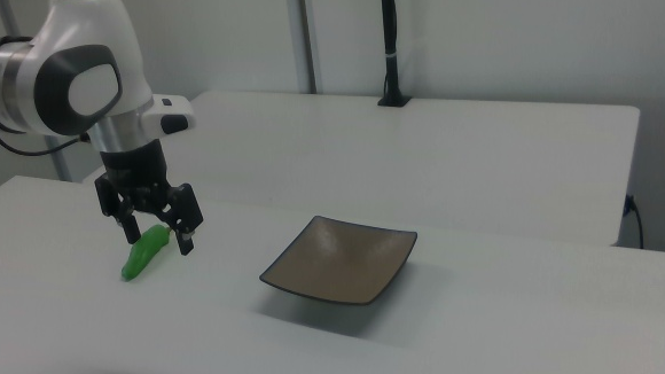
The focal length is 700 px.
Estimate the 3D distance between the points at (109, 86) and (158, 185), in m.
0.17
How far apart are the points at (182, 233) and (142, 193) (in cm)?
7.3
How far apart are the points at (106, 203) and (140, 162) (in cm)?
12.5
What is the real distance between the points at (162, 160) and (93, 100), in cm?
16.0
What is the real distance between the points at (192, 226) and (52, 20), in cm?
29.6
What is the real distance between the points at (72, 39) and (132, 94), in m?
0.10
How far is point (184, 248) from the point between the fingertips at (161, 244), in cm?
5.1
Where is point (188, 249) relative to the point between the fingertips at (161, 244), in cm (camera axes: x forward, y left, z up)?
-3.4, -4.4, -0.6
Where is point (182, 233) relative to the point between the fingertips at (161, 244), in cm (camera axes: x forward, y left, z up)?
-4.8, -3.9, 1.5
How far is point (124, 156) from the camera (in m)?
0.85
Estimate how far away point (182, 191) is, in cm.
88.3
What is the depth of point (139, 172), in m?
0.86
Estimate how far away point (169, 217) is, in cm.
90.7
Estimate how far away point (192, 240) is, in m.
0.94
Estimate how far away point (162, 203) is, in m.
0.90
